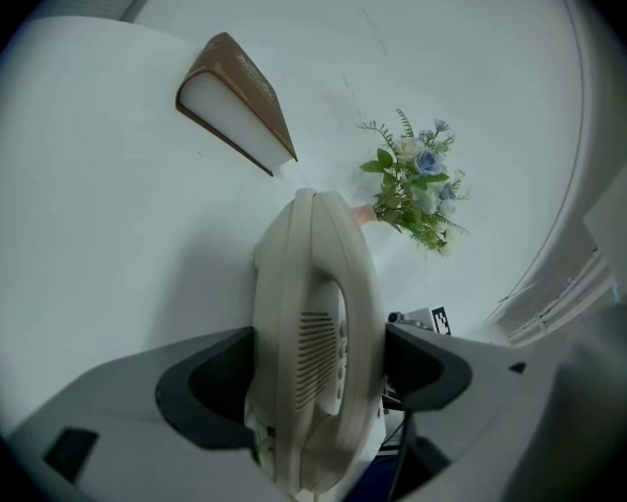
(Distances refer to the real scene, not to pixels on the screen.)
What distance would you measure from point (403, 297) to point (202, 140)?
1.03 metres

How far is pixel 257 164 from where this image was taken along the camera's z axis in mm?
200

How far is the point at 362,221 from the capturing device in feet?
1.14

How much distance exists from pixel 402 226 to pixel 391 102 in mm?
291

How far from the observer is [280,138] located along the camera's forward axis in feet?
0.56

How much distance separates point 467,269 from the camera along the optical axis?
26.34 inches

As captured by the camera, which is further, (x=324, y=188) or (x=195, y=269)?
(x=324, y=188)

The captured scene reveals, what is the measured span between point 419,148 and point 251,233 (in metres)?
0.24

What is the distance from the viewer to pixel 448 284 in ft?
2.50

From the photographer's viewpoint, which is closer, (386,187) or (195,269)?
(195,269)

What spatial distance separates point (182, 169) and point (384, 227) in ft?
1.74

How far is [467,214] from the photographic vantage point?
447 millimetres

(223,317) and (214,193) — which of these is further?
(214,193)

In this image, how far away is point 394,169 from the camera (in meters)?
0.23

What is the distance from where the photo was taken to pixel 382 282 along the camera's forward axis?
2.403 ft

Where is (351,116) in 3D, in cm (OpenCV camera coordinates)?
(8.4, -30.3, 29.2)

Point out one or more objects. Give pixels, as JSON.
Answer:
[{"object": "handset", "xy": [360, 292]}]

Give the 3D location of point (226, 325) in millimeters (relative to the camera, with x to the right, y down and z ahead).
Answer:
(-60, 51, 98)
